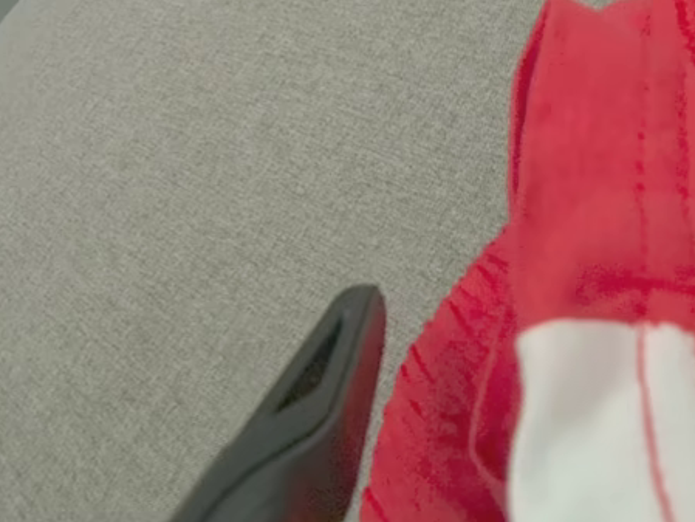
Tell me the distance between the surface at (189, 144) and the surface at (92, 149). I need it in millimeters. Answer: Estimated: 60mm.
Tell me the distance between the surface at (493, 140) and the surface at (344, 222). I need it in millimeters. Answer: Estimated: 52mm.
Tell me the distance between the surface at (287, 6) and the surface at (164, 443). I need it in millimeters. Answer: Estimated: 175mm.
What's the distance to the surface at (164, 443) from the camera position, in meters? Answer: 0.240m, roughly.
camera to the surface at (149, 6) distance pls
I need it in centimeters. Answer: It's 38.4cm away.
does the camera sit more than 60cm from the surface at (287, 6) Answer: no
